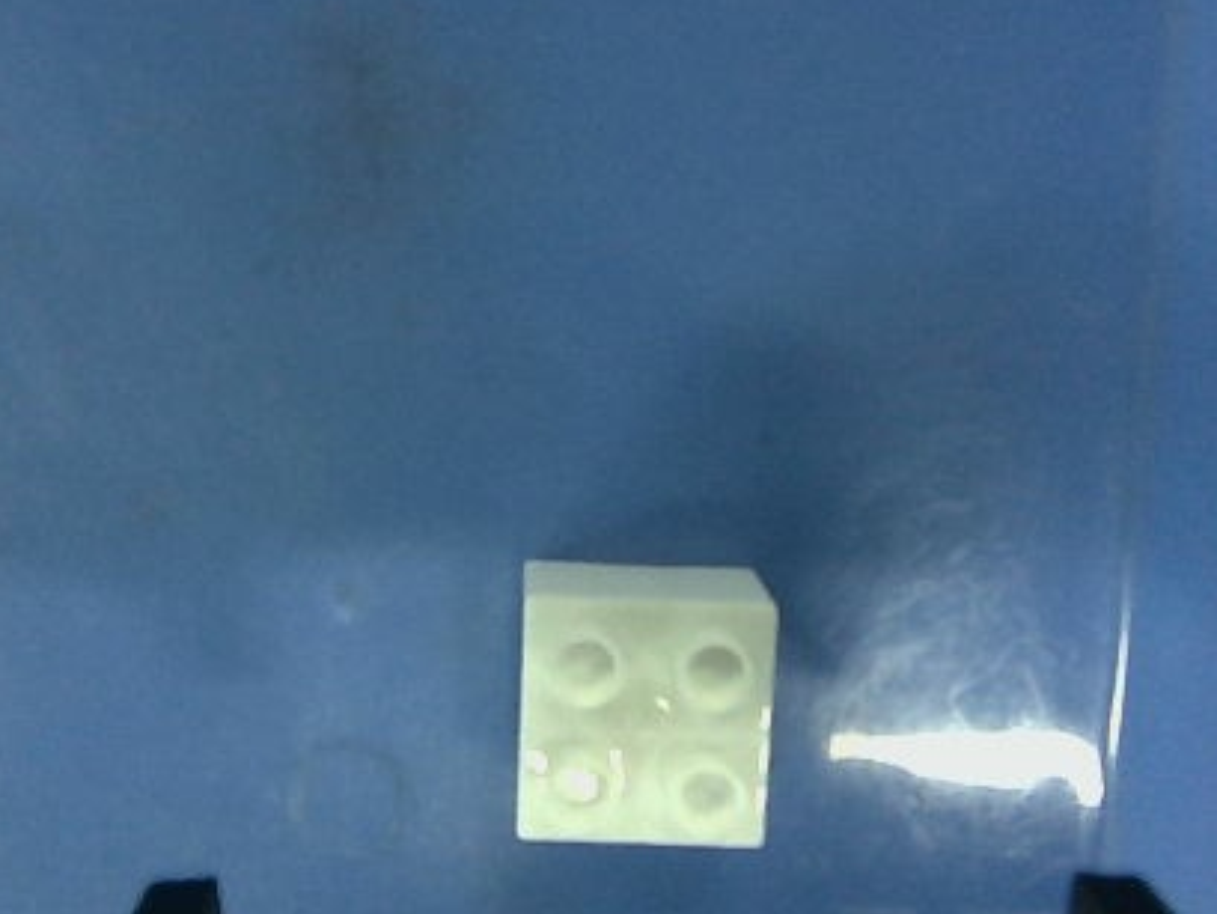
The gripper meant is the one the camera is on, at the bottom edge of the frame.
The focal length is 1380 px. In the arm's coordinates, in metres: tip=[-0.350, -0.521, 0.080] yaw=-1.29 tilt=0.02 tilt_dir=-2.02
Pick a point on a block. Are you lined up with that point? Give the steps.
Block: pixel (644, 659)
Going straight down, the gripper lands at: (626, 766)
Offset right in the picture ≈ 0.003 m
Offset up in the picture ≈ 0.016 m
Picture right, in the arm's axes = (cos(yaw), sin(yaw)) = (cos(-1.29), sin(-1.29)) = (0.277, -0.961)
Picture up, in the arm's axes = (-sin(yaw), cos(yaw)) = (0.961, 0.277)
Move = offset right × picture right + offset up × picture up = 0.003 × (0.277, -0.961) + 0.016 × (0.961, 0.277) = (0.016, 0.002) m
New position = tip + move = (-0.350, -0.521) + (0.016, 0.002) = (-0.334, -0.519) m
Distance to move = √(0.016² + 0.002²) = 0.016 m
Lined up (within 0.02 m)? 0.016 < 0.02, so yes
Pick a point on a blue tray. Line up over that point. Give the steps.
Blue tray: pixel (233, 168)
Going straight down, the gripper lands at: (626, 766)
Offset right in the picture ≈ -0.059 m
Offset up in the picture ≈ 0.088 m
Picture right, in the arm's axes = (cos(yaw), sin(yaw)) = (cos(-1.29), sin(-1.29)) = (0.277, -0.961)
Picture up, in the arm's axes = (-sin(yaw), cos(yaw)) = (0.961, 0.277)
Move = offset right × picture right + offset up × picture up = -0.059 × (0.277, -0.961) + 0.088 × (0.961, 0.277) = (0.068, 0.081) m
New position = tip + move = (-0.350, -0.521) + (0.068, 0.081) = (-0.282, -0.440) m
Distance to move = √(0.068² + 0.081²) = 0.106 m
Lined up before the move (within 0.02 m)? 0.106 ≥ 0.02, so no
